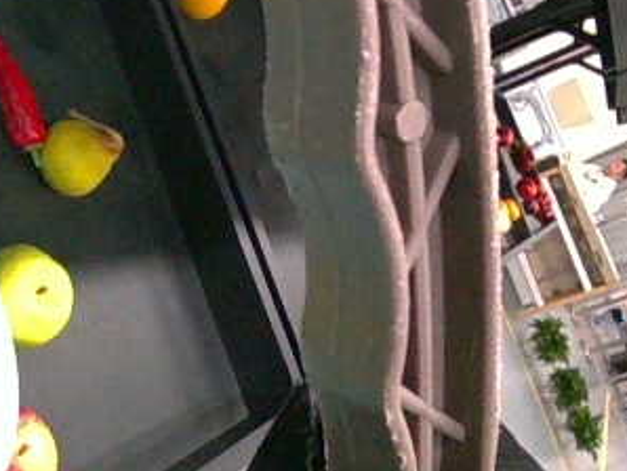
estimated depth of the spot at pixel column 200, row 211 - 93 cm
the spot at pixel column 394, row 396 z distance from camera - 7 cm
distance the spot at pixel column 169, row 427 to the spot at pixel column 200, row 211 - 25 cm
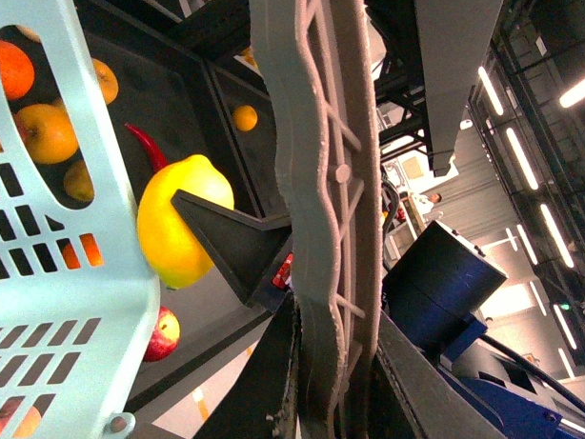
estimated depth of the spot at pixel column 235, row 269 - 20 cm
the basket at column 102, row 305 z distance from camera - 25 cm
distance the spot at pixel column 319, row 400 to the lemon at column 182, row 223 - 16 cm
